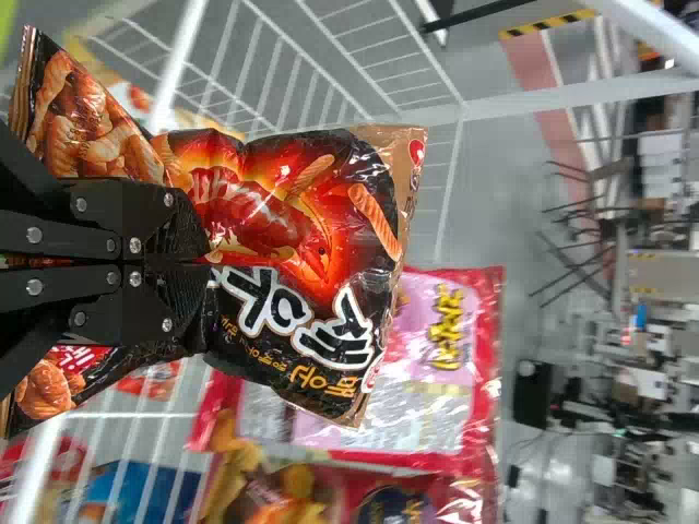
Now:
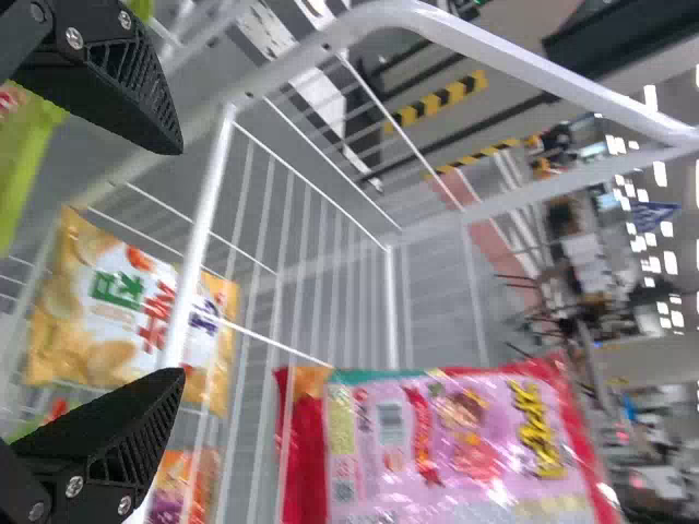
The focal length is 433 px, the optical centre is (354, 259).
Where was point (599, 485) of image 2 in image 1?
[487, 383]
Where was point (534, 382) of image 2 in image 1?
[464, 291]
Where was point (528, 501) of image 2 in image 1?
[417, 383]
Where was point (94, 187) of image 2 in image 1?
[94, 20]
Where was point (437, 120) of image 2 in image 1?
out of view
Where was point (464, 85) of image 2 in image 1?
out of view
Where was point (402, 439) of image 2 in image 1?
hidden
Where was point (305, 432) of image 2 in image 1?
hidden
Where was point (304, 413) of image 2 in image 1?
hidden
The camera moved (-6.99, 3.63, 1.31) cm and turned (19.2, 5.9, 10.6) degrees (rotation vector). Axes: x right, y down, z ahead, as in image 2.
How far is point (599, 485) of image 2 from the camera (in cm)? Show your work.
In image 1: (487, 383)
Lens distortion: small
With the camera's turn undone = (487, 383) rotated by (-19.2, -5.9, -10.6) degrees = (494, 528)
Disparity in x = 494 - 599 = -105 px
Pixels from centre = 494 - 354 = 140 px
Depth = (focal length × move right - pixels from centre × move ahead) / disparity = (433 × (-6.99) - 140 × 1.31) / (-105) = (-3026.67 - 183.4) / (-105) = -3210.07 / (-105) = 30.6 cm
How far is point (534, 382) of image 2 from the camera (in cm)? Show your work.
In image 1: (464, 291)
Lens distortion: small
With the camera's turn undone = (464, 291) rotated by (-19.2, -5.9, -10.6) degrees = (442, 425)
Disparity in x = 442 - 534 = -92 px
Pixels from centre = 442 - 354 = 88 px
Depth = (focal length × move right - pixels from centre × move ahead) / disparity = (433 × (-6.99) - 88 × 1.31) / (-92) = (-3026.67 - 115.28) / (-92) = -3141.95 / (-92) = 34.2 cm
